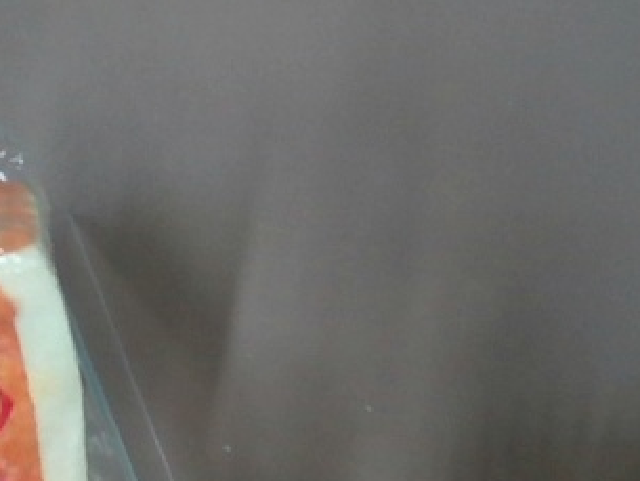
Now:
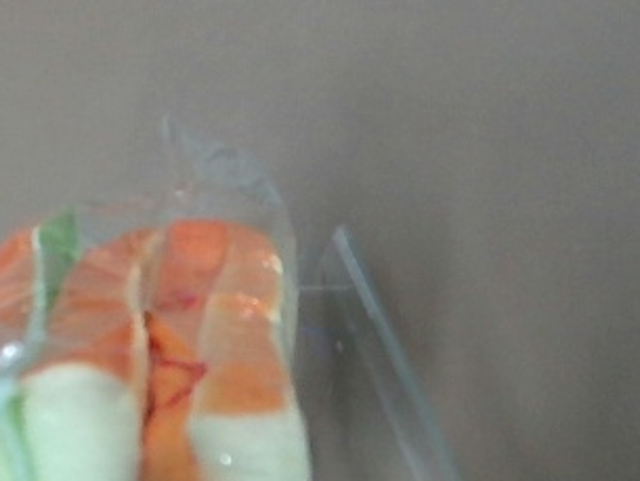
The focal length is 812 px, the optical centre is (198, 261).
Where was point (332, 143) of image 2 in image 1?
[83, 96]
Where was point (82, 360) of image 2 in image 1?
moved
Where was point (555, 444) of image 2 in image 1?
[278, 394]
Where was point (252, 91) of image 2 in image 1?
[7, 38]
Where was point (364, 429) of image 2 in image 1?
[100, 377]
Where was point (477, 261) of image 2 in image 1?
[215, 218]
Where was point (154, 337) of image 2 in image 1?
moved
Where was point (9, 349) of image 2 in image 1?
moved
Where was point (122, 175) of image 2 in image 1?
out of view
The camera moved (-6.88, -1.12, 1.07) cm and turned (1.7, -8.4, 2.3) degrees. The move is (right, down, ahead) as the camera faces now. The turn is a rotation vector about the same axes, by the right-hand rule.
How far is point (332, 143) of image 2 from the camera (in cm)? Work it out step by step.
Match in image 1: (83, 96)
Lens distortion: small
Without the rotation = (83, 96) rotated by (-1.7, 8.4, -2.3) degrees = (197, 125)
Disparity in x = 197 - 332 = -135 px
Pixels from centre = 197 - 198 = -1 px
Depth = (focal length * move right - pixels from centre * move ahead) / disparity = (812 * (-6.88) - (-1) * 1.07) / (-135) = (-5586.56 - (-1.07)) / (-135) = -5585.49 / (-135) = 41.4 cm
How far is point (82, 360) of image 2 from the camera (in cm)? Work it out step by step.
Match in image 1: it moved, so can't triangulate
Depth by eye ~ 9.6 cm
